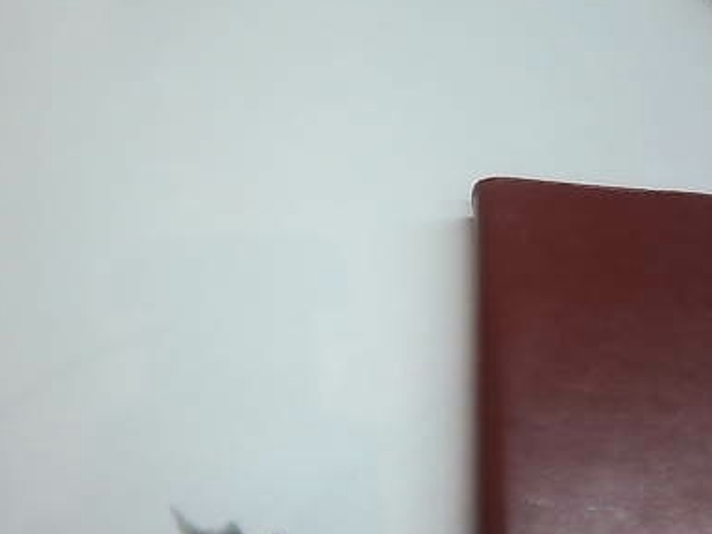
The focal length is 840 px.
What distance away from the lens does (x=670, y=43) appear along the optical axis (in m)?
0.489

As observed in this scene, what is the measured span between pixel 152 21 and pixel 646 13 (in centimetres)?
30.2

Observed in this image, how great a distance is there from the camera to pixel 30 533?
231 millimetres

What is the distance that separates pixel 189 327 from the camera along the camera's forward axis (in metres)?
0.294

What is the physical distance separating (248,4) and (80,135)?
0.565ft

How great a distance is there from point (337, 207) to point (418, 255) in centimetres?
4.4

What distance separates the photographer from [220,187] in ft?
1.182

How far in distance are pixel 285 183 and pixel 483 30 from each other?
0.198 metres

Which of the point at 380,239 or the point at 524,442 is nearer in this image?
the point at 524,442

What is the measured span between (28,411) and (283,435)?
0.264 ft

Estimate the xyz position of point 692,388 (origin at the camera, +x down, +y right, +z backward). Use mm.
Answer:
(36, 99, -252)

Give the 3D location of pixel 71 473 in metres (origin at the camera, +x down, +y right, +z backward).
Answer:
(0.060, -0.083, -0.246)

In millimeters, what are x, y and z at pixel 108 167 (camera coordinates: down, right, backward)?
(-44, -110, -368)

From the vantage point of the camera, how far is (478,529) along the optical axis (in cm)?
23.8

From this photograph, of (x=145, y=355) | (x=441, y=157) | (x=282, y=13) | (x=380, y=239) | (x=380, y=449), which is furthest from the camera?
(x=282, y=13)

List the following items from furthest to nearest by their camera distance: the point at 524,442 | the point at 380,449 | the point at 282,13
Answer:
the point at 282,13 → the point at 380,449 → the point at 524,442

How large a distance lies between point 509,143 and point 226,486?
0.224m

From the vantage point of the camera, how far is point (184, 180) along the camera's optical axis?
363 millimetres

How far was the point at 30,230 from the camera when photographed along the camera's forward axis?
0.332m

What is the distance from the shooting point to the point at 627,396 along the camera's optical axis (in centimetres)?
24.9

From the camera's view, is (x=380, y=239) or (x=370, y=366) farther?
(x=380, y=239)

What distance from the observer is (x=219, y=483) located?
0.806 feet

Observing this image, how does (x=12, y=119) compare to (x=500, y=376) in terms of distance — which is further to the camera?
(x=12, y=119)
